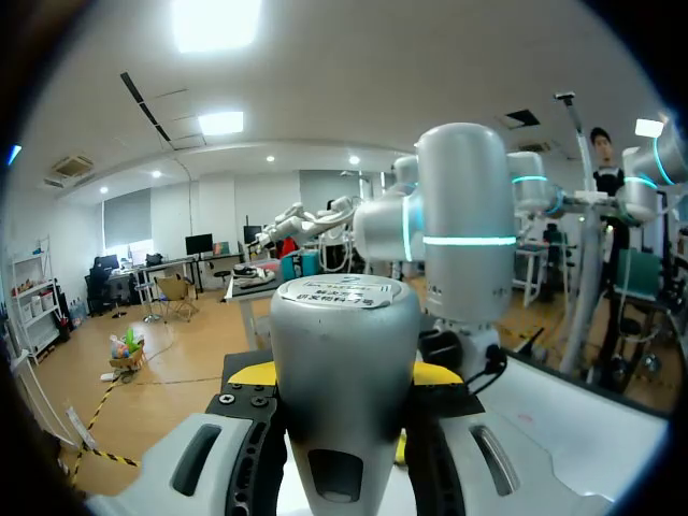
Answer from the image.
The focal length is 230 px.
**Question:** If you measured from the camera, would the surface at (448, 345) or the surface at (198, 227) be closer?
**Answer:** surface at (448, 345)

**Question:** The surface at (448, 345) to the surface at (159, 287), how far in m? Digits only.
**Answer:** 3.61

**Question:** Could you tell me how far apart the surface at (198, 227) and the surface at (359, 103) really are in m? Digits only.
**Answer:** 3.91

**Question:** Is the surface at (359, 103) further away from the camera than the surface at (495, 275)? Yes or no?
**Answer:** yes

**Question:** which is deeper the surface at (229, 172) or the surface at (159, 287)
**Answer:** surface at (229, 172)

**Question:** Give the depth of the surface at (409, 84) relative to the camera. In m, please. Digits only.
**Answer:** 1.85

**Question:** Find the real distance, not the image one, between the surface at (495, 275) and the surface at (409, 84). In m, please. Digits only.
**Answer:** 2.67

